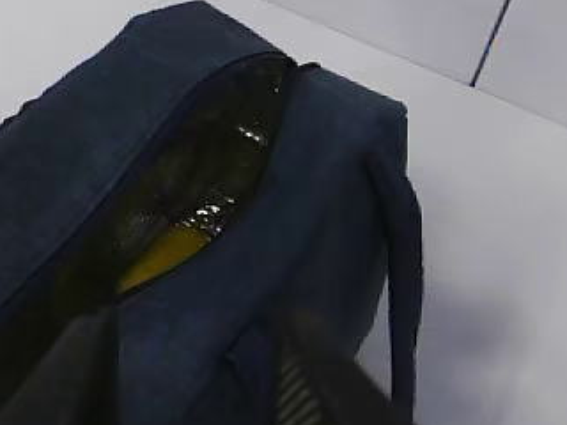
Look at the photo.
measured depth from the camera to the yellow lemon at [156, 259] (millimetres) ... 318
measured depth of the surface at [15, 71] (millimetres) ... 611
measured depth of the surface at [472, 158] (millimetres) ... 618
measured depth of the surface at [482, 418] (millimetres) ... 485
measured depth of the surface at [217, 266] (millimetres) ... 307
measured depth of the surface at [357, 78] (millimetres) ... 654
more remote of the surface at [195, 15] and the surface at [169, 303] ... surface at [195, 15]
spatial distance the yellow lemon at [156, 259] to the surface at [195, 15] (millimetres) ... 121
